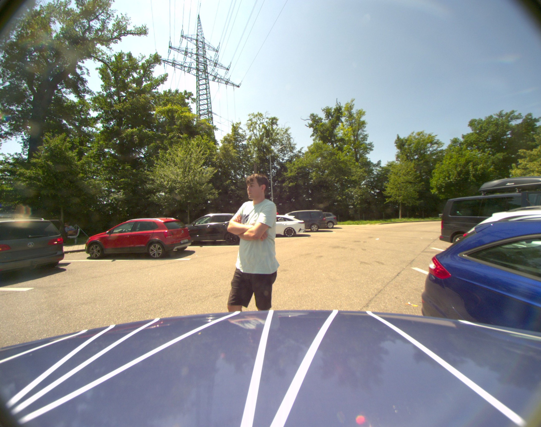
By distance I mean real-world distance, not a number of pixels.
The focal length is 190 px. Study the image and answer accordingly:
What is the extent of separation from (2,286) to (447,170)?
37.2 meters

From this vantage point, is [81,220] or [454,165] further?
[454,165]

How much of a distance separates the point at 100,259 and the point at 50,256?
1550mm

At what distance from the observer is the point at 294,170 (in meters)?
28.1

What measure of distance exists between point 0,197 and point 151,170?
35.6 ft

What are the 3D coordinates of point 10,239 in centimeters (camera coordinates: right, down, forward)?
(-760, 68, 553)

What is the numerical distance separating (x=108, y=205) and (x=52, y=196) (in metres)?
9.83

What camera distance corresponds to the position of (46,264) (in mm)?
5429

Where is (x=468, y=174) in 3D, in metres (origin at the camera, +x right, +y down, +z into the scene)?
(24.54, -5.16, 23.63)

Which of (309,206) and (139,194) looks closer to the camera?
(139,194)

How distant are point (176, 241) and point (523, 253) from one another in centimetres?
801

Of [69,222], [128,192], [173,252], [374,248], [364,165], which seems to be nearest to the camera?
[173,252]

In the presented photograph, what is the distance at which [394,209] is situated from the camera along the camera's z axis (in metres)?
37.4

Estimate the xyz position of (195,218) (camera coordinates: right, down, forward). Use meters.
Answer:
(-8.92, 0.34, 22.31)

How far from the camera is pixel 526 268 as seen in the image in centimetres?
126

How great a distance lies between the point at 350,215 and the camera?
109 feet

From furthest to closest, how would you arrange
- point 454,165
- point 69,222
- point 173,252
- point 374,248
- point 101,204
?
1. point 454,165
2. point 101,204
3. point 69,222
4. point 374,248
5. point 173,252

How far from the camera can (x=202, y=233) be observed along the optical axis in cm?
953

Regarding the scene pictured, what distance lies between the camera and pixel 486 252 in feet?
4.94

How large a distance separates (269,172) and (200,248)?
20.9 m

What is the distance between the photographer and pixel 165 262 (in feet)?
22.7

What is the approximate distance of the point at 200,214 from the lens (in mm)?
22041

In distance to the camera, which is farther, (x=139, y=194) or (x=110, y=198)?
(x=139, y=194)
